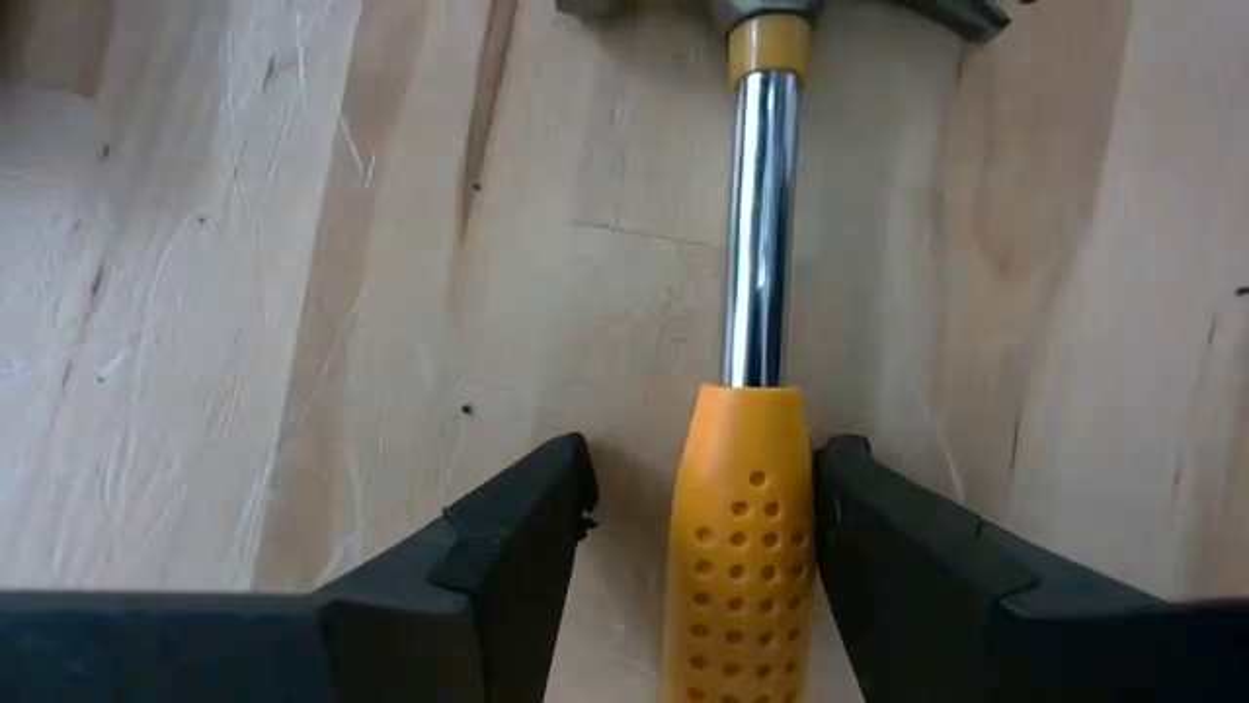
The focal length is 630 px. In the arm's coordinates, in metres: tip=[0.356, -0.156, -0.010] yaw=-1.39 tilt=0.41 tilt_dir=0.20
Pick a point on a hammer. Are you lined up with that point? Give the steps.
Hammer: at (752, 469)
Going straight down, the gripper lands at: (687, 468)
Gap right in the image ≈ 0.007 m
Gap up in the image ≈ 0.002 m
Image right, in the arm's axes = (cos(yaw), sin(yaw)) = (cos(-1.39), sin(-1.39)) = (0.180, -0.984)
Image up, in the arm's axes = (-sin(yaw), cos(yaw)) = (0.984, 0.180)
Move = gap right × image right + gap up × image up = 0.007 × (0.180, -0.984) + 0.002 × (0.984, 0.180) = (0.003, -0.007) m
Goal = tip + move = (0.356, -0.156) + (0.003, -0.007) = (0.359, -0.163) m
Distance to move = √(0.003² + (-0.007)²) = 0.008 m
Lined up (within 0.02 m)? 0.008 < 0.02, so yes
